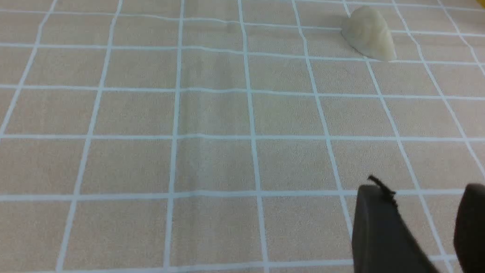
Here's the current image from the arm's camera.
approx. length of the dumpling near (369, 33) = 5 cm
